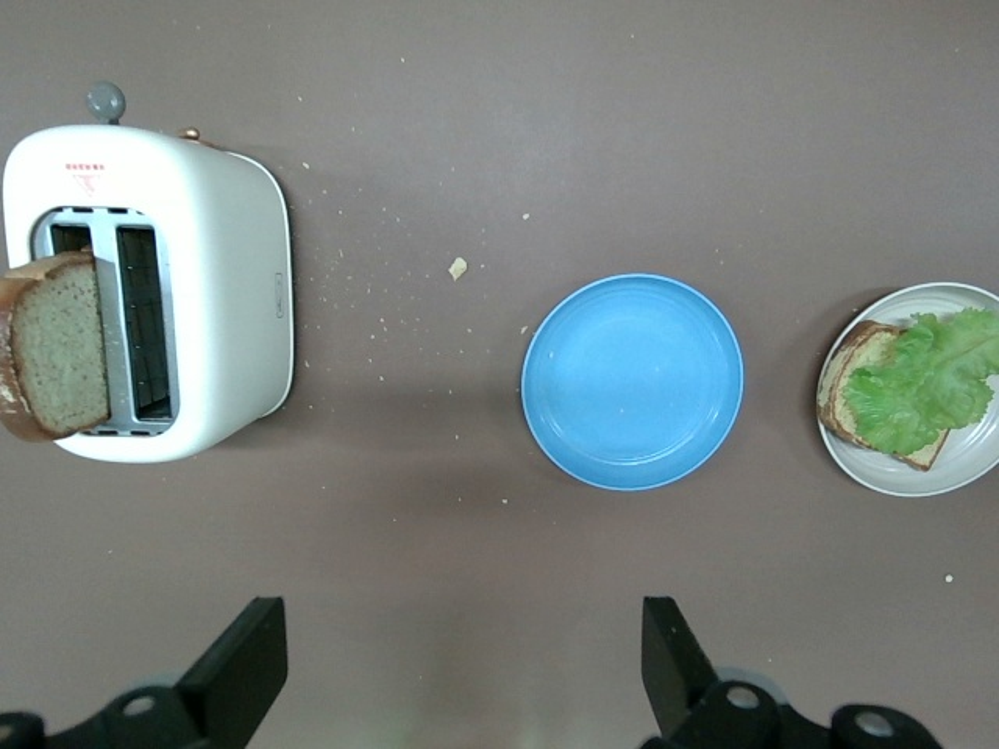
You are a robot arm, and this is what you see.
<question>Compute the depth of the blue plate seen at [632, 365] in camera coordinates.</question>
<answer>Depth: 55.4 centimetres.</answer>
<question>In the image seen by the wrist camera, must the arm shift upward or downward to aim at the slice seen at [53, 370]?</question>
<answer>Shift up.</answer>
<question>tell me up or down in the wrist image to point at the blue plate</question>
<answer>Up.</answer>
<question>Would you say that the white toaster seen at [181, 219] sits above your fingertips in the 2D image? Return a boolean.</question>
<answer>True.</answer>
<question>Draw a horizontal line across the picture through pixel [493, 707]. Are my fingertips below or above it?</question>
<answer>In the picture, the fingertips are above pixel [493, 707].</answer>
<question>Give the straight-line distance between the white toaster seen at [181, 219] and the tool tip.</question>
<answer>Something like 33.4 centimetres.</answer>
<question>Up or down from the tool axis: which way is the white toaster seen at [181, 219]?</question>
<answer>Move the gripper up.</answer>
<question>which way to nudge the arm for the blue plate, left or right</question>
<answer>Confirmed: right.</answer>
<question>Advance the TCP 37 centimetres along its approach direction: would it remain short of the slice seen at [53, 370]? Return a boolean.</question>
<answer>False</answer>
